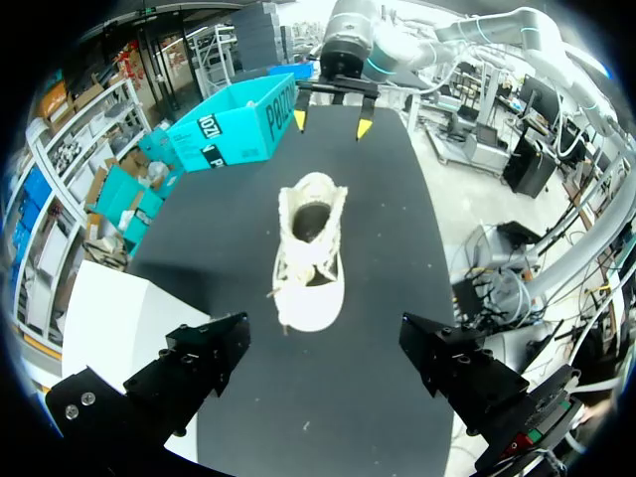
depth check: the surface at (366, 317) vs the surface at (218, 166), which is farther
A: the surface at (366, 317)
B: the surface at (218, 166)

B

what is distance of the surface at (320, 347) to the camera
A: 49.2 cm
B: 25.8 cm

B

What is the depth value of the surface at (310, 156)?
A: 201.3 cm
B: 99.2 cm
C: 408.2 cm
D: 48.9 cm

D

How far does the camera sit from the surface at (440, 227)?
A: 78.1 cm
B: 50.1 cm
C: 121.8 cm
D: 190.0 cm

C

